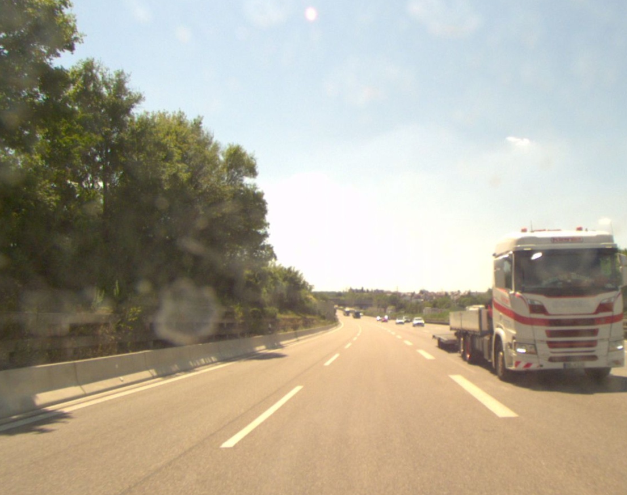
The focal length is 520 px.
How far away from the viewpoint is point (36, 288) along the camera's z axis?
16.0 m

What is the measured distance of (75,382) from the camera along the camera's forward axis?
477 inches

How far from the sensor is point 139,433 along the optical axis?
325 inches

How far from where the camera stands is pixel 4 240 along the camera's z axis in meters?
14.8

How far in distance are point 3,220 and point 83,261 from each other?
151 inches

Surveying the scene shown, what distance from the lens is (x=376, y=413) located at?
8857 millimetres

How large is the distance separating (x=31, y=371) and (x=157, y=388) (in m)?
2.89

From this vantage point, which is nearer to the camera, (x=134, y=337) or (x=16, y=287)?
(x=16, y=287)

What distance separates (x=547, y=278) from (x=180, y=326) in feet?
48.4

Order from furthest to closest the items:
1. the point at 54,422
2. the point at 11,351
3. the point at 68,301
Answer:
the point at 68,301
the point at 11,351
the point at 54,422

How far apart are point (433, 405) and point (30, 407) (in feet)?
25.5

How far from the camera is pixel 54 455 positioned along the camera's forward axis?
7127 mm

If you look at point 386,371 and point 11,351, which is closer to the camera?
point 11,351

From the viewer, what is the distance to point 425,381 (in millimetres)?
13033

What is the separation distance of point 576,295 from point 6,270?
15152 millimetres

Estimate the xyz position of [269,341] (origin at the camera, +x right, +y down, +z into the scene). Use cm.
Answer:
(-252, 587, 3192)

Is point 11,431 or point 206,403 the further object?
point 206,403

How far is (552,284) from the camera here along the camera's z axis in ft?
44.9

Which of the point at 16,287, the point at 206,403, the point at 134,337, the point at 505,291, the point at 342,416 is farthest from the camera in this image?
the point at 134,337

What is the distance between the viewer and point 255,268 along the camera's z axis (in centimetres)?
3670

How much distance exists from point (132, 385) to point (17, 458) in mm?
7281

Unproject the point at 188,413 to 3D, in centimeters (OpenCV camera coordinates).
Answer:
(-232, 319, 984)

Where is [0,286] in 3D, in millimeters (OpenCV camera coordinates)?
(-7874, 1125, 14498)
